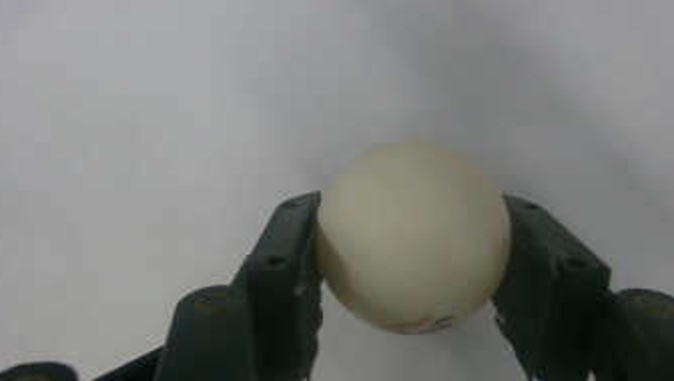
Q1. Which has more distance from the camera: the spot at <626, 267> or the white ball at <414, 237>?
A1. the spot at <626, 267>

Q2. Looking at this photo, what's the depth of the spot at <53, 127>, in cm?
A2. roughly 17.1 centimetres

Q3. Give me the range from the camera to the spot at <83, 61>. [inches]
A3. roughly 6.7 inches

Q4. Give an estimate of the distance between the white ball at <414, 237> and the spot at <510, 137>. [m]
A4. roughly 0.097 metres

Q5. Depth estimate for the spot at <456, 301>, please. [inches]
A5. roughly 3.1 inches

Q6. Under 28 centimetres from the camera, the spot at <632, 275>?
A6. yes

